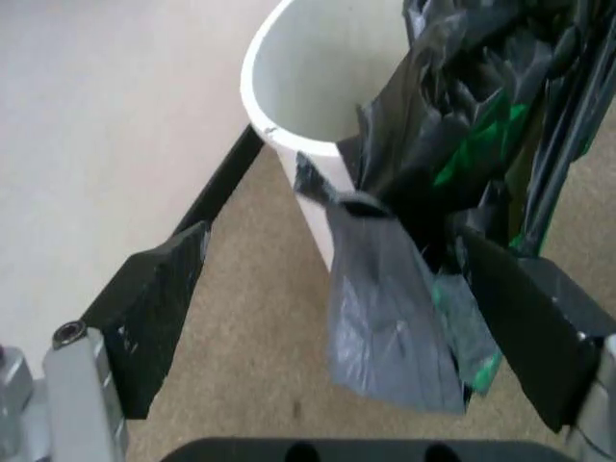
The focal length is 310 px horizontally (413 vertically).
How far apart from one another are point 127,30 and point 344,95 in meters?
0.316

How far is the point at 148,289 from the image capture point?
8.6cm

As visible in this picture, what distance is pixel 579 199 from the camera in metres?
0.406

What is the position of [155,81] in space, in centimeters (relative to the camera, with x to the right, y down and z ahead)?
(-23.8, -17.9, 48.4)

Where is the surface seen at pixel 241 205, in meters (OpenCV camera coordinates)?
(-0.132, -0.042, 0.623)

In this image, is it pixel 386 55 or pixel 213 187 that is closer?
pixel 386 55

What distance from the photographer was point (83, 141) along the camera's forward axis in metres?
0.422

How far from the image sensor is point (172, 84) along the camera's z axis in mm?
508

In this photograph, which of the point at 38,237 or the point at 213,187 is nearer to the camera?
the point at 38,237

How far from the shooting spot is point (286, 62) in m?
0.337

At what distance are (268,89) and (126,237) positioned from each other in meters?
0.335

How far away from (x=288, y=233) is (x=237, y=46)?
290mm

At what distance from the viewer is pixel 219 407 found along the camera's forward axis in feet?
1.429

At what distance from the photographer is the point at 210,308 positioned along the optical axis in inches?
20.69

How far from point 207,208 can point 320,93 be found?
0.321 meters

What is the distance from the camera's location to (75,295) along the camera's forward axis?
1.483 ft

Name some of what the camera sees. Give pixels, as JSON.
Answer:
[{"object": "garbage bag", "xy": [384, 308]}]
